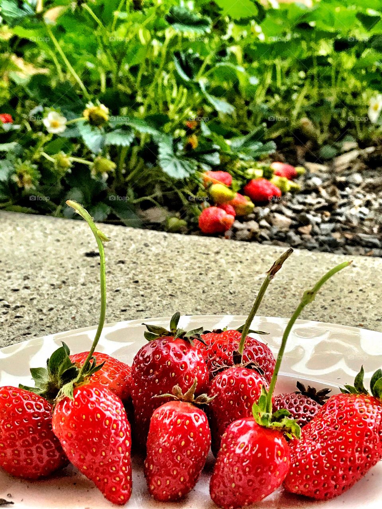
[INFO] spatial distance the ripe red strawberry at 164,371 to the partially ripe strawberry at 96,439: 32 millimetres
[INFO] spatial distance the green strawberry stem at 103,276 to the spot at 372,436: 100 millimetres
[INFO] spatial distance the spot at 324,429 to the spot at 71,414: 82 millimetres
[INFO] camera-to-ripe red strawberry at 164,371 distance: 305 millimetres
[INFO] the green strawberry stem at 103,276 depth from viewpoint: 287 millimetres
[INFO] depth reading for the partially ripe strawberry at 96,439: 289 millimetres
